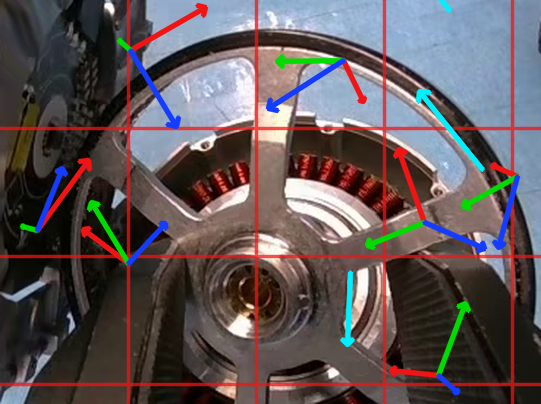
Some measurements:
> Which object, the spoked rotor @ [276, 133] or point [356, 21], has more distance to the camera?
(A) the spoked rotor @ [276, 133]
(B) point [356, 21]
B
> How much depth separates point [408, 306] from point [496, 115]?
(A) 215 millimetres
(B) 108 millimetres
B
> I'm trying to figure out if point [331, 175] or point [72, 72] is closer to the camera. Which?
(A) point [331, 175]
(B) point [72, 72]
B
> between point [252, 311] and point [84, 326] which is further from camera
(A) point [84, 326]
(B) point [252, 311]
B
